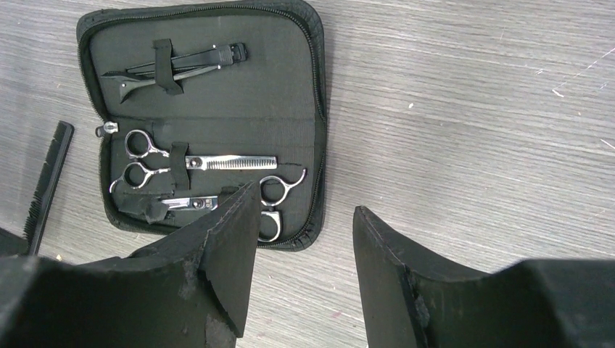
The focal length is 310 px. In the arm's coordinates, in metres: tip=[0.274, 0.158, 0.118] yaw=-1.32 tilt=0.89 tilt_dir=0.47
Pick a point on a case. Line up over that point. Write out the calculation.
Case: at (244, 109)
Going straight down, the gripper lands at: (339, 193)
Offset right in the image ≈ -0.076 m
Offset up in the image ≈ 0.068 m
Image right, in the arm's axes = (cos(yaw), sin(yaw)) = (cos(-1.32), sin(-1.32)) = (0.248, -0.969)
Image up, in the arm's axes = (-sin(yaw), cos(yaw)) = (0.969, 0.248)
Move = offset right * image right + offset up * image up = -0.076 * (0.248, -0.969) + 0.068 * (0.969, 0.248) = (0.047, 0.091) m
New position = tip + move = (0.274, 0.158) + (0.047, 0.091) = (0.321, 0.249) m
Distance to move = sqrt(0.047^2 + 0.091^2) = 0.102 m
Lined up before moving (within 0.02 m)? 0.102 >= 0.02, so no
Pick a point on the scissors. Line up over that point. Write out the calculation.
Scissors: at (231, 162)
Going straight down, the gripper lands at: (339, 193)
Offset right in the image ≈ -0.089 m
Offset up in the image ≈ 0.024 m
Image right, in the arm's axes = (cos(yaw), sin(yaw)) = (cos(-1.32), sin(-1.32)) = (0.248, -0.969)
Image up, in the arm's axes = (-sin(yaw), cos(yaw)) = (0.969, 0.248)
Move = offset right * image right + offset up * image up = -0.089 * (0.248, -0.969) + 0.024 * (0.969, 0.248) = (0.001, 0.092) m
New position = tip + move = (0.274, 0.158) + (0.001, 0.092) = (0.275, 0.250) m
Distance to move = sqrt(0.001^2 + 0.092^2) = 0.092 m
Lined up before moving (within 0.02 m)? 0.092 >= 0.02, so no
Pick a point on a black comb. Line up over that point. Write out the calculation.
Black comb: at (58, 148)
Going straight down, the gripper lands at: (339, 193)
Offset right in the image ≈ -0.287 m
Offset up in the image ≈ 0.040 m
Image right, in the arm's axes = (cos(yaw), sin(yaw)) = (cos(-1.32), sin(-1.32)) = (0.248, -0.969)
Image up, in the arm's axes = (-sin(yaw), cos(yaw)) = (0.969, 0.248)
Move = offset right * image right + offset up * image up = -0.287 * (0.248, -0.969) + 0.040 * (0.969, 0.248) = (-0.032, 0.288) m
New position = tip + move = (0.274, 0.158) + (-0.032, 0.288) = (0.242, 0.446) m
Distance to move = sqrt((-0.032)^2 + 0.288^2) = 0.290 m
Lined up before moving (within 0.02 m)? 0.290 >= 0.02, so no
